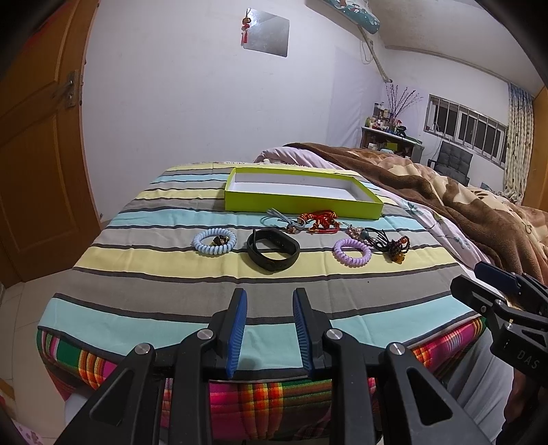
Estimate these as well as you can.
From this vantage point, how far off is the brown blanket seen at column 445, row 192 in inches? Don't guess: give "none" if it isn't shown. -> roughly 26.4 in
Straight-line distance, the point at column 212, row 179 to the red knotted ornament seen at column 320, row 222 in inches? Don't guess: give "none" if it isn't shown. -> roughly 11.1 in
Locate a striped cloth with one point. Don't guess: give "none" if it isn't shown. -> column 171, row 294
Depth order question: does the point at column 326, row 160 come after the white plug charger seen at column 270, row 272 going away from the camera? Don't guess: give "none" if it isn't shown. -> none
Where in the image do you see an empty lime-green box, and how far from the camera (in inches)? Don't guess: give "none" if it isn't shown. -> column 301, row 202, 12.9 in
